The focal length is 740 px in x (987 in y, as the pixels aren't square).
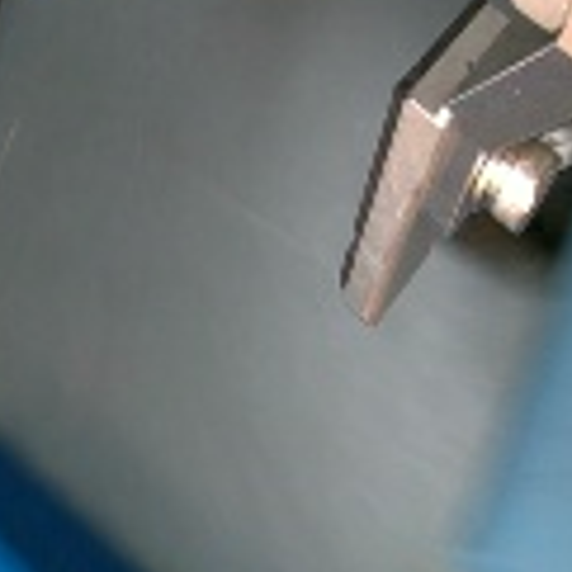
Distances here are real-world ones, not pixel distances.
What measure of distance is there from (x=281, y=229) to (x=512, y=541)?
14.3 centimetres

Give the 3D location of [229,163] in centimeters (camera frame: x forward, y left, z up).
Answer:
(28.0, 2.2, 3.5)

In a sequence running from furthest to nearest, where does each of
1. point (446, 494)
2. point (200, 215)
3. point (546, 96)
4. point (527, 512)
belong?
point (200, 215) → point (446, 494) → point (527, 512) → point (546, 96)

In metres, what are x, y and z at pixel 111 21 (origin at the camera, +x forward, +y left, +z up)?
(0.296, 0.072, 0.082)

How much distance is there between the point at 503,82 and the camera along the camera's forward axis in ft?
0.346

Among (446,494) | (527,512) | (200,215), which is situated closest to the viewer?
(527,512)

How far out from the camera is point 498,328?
0.825 feet

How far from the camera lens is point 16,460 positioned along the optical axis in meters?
0.309

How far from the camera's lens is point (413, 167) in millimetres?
114

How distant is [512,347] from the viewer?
0.250 meters

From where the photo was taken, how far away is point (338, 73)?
267 millimetres

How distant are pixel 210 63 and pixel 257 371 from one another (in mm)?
90

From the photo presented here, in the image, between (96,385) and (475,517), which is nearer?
(475,517)

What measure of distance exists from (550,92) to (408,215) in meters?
0.025

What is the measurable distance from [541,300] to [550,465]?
0.103 metres

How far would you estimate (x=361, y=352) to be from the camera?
0.265 metres

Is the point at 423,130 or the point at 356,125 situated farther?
the point at 356,125

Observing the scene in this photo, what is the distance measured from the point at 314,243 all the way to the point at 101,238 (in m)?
0.090

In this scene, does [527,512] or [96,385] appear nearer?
[527,512]

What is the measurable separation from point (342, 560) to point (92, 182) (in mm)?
147

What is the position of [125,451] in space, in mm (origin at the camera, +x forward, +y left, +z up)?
(295, 65, -50)

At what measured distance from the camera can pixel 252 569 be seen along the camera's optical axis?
0.914 feet

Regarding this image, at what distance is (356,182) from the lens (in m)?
0.265
